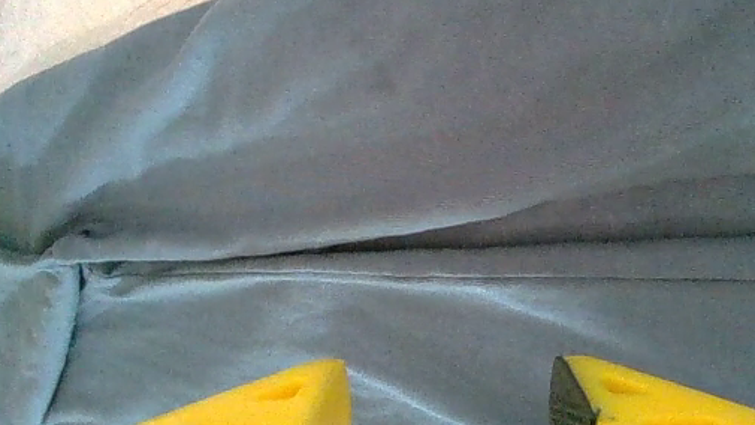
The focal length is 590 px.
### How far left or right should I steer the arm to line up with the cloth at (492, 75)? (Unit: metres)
right: 0.014m

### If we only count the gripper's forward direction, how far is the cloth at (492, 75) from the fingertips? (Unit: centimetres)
approx. 10.8cm

